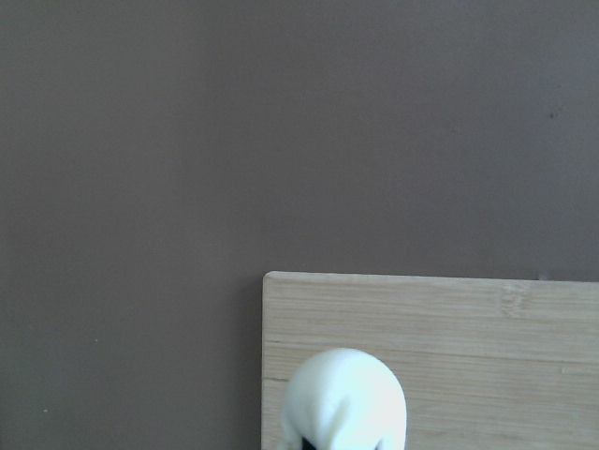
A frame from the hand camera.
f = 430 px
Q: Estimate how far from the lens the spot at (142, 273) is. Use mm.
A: 300
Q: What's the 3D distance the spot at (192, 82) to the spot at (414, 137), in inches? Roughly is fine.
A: 6
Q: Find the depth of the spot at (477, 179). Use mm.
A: 259
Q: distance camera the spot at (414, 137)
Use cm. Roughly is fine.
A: 27
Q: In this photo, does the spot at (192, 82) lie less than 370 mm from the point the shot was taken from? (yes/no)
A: yes
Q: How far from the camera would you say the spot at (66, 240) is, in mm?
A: 310
